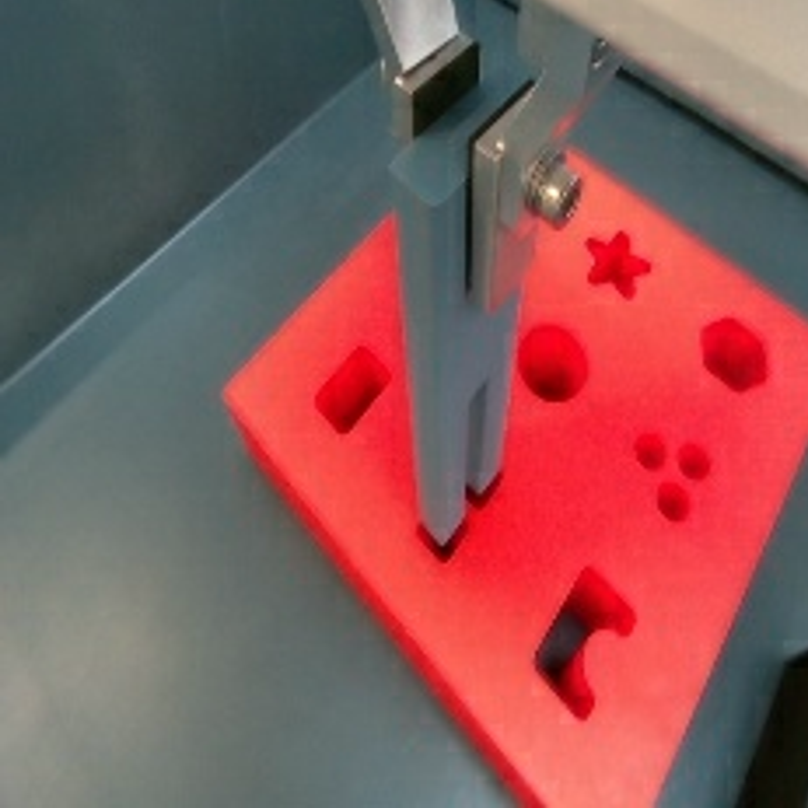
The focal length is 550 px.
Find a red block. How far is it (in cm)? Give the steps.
Pixel: (575, 627)
Edge pixels: (397, 634), (751, 280)
Span in pixels = √((751 - 397)² + (634 - 280)²) = 501 px
True span ≈ 23.7 cm
Distance = focal length · true span / span in pixels = 550 · 23.7 / 501 = 26.0 cm
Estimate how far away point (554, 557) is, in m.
0.237
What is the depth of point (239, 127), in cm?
39.1
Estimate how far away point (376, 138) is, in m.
0.423
